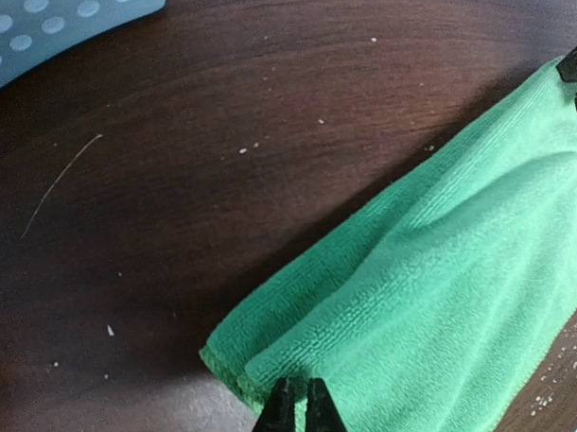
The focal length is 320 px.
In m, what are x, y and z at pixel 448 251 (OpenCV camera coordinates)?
(0.063, 0.014, 0.114)

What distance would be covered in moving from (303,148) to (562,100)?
18.9cm

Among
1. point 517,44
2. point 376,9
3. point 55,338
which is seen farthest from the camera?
point 517,44

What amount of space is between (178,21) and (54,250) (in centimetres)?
10.8

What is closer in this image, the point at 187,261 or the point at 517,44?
the point at 187,261

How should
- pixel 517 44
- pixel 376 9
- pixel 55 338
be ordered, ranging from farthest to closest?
pixel 517 44 > pixel 376 9 > pixel 55 338

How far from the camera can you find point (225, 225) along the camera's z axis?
0.386 ft

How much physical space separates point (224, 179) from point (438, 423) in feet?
0.475

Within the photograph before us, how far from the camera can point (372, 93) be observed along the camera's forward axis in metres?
0.131

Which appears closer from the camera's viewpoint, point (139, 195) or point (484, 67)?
point (139, 195)

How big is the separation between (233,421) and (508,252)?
0.492ft

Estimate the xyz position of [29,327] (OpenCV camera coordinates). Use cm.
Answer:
(-11.1, 4.6, 9.9)

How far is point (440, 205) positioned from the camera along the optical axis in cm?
11.9

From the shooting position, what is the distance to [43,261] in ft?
0.334

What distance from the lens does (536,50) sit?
0.161 metres

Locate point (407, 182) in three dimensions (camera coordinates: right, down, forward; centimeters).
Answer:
(5.0, -1.4, 12.7)

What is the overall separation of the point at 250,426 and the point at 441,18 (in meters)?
0.229

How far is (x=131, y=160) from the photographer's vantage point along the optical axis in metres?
0.111

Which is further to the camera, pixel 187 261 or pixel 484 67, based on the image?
pixel 484 67

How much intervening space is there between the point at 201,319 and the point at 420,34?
17.0cm

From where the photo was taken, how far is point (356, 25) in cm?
13.0

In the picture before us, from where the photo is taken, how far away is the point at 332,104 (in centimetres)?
12.7

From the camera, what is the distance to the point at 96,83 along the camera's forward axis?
107mm
